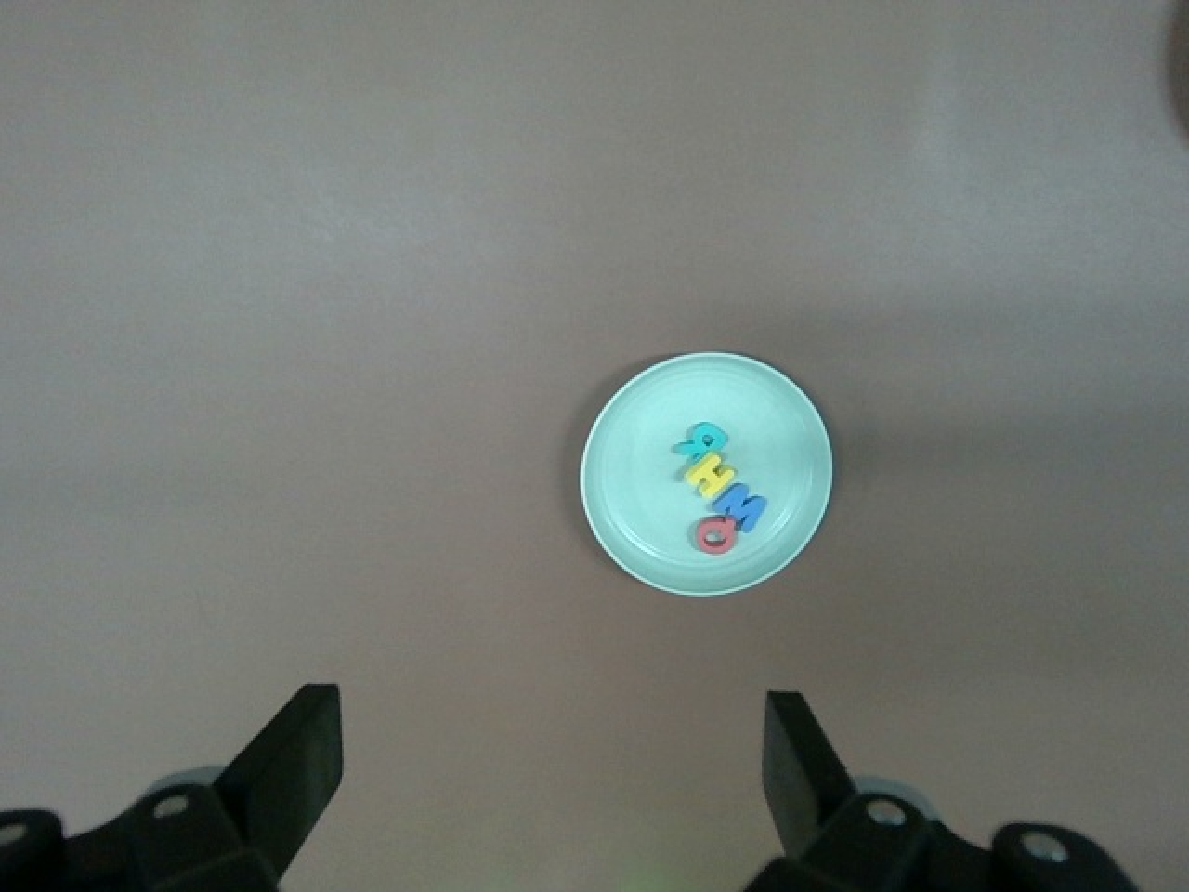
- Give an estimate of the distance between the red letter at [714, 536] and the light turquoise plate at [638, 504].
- 6.9 cm
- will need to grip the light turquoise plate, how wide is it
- 20.1 cm
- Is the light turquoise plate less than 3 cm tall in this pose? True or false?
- true
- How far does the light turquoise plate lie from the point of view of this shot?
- 59.7 cm
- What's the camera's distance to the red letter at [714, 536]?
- 59.9 cm
